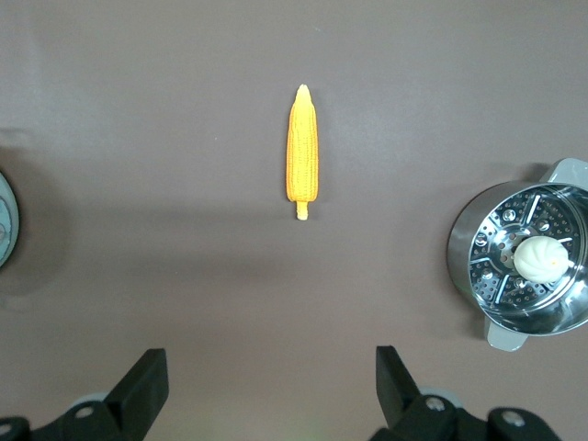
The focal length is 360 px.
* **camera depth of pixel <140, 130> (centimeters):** 58.0
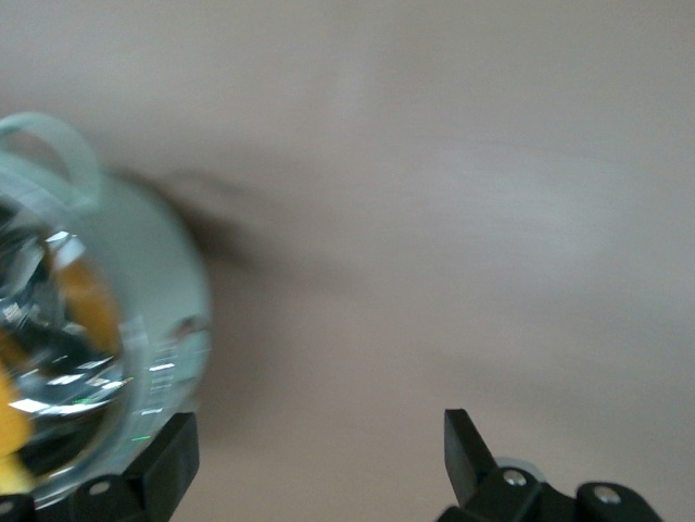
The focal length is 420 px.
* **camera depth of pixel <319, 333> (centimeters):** 39.1
